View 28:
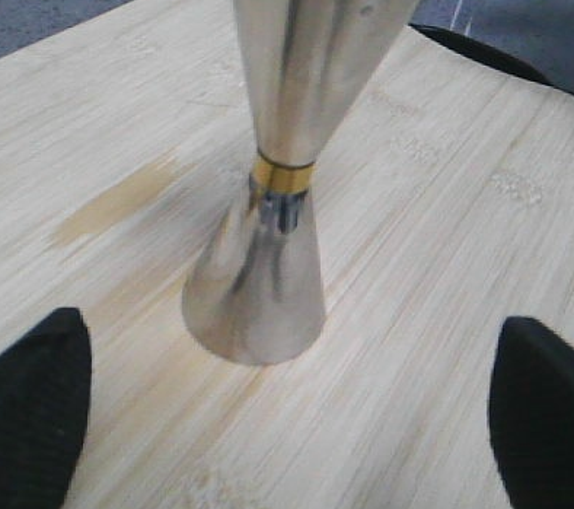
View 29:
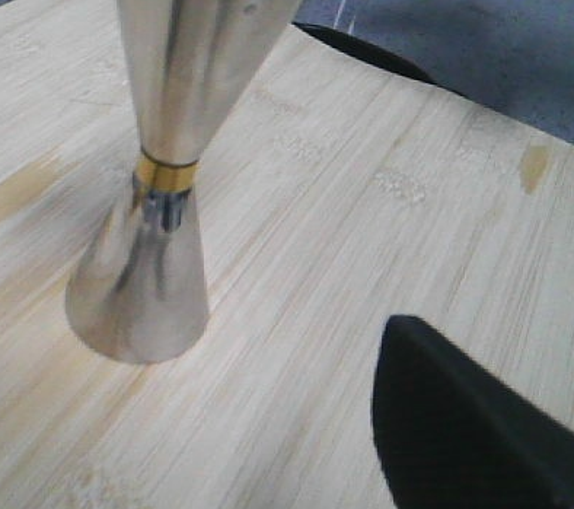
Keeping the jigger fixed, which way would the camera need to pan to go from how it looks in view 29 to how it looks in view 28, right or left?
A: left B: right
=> A
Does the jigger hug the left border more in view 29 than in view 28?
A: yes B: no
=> A
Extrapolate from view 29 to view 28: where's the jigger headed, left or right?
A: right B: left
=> A
